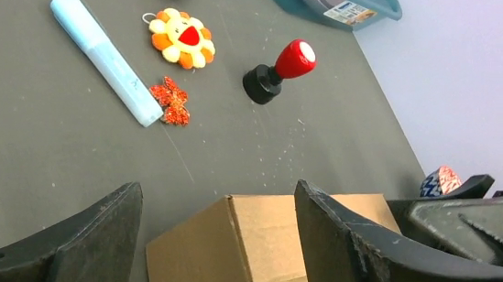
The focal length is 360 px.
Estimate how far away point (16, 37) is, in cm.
24.9
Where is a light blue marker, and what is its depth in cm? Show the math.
Position in the image: (72, 15)
Opposite edges: (96, 66), (117, 50)
Size in pixels = √((117 − 96)² + (66 − 50)²) = 26 px
Actual size ≈ 2.1 cm
Depth = focal length × actual size ÷ size in pixels = 360 × 2.1 ÷ 26 = 29.1 cm
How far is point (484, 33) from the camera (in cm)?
60.8
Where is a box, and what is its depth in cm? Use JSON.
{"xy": [237, 251], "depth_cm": 17.9}
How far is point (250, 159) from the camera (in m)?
0.355
